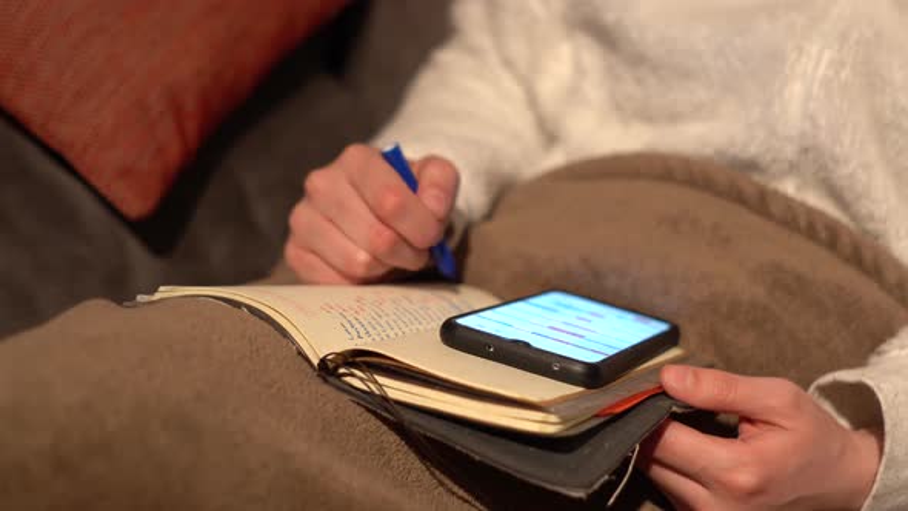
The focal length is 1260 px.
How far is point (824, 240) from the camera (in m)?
0.728
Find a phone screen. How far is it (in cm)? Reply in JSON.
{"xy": [567, 325], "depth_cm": 64.8}
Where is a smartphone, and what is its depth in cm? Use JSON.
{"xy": [560, 337], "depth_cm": 62.2}
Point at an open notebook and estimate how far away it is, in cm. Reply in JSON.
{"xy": [420, 359], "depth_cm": 57.4}
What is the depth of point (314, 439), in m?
0.548
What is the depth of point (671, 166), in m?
0.787
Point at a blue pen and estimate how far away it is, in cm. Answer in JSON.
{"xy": [413, 185], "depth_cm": 71.8}
